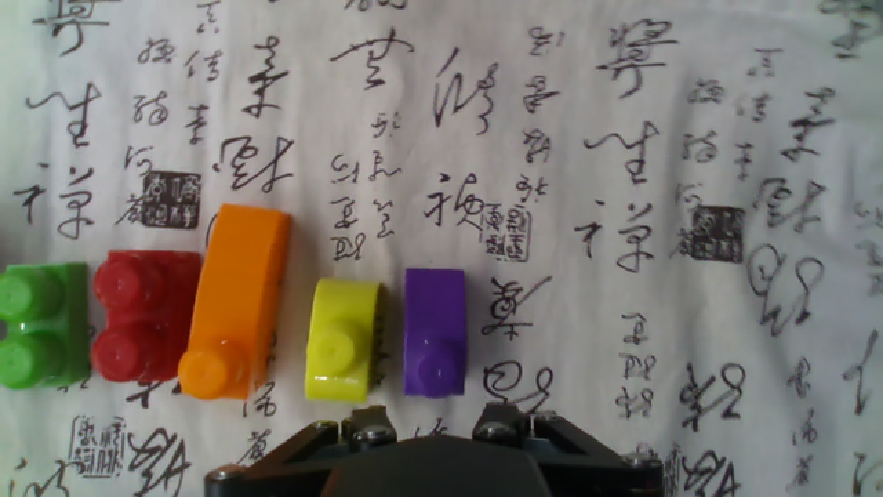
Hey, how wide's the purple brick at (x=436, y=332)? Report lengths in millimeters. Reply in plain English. That'd be about 30 millimeters.
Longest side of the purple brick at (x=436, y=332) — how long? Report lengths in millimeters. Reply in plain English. It's about 66 millimeters long.
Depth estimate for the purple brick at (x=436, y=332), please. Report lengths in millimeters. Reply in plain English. It's about 306 millimeters away.
